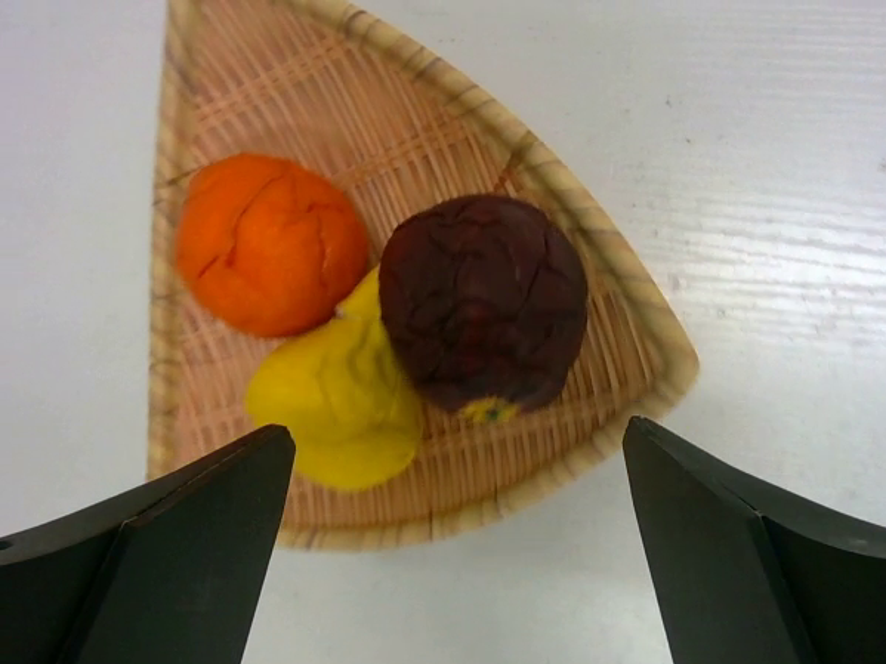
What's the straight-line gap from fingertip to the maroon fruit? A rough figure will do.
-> 0.04 m.
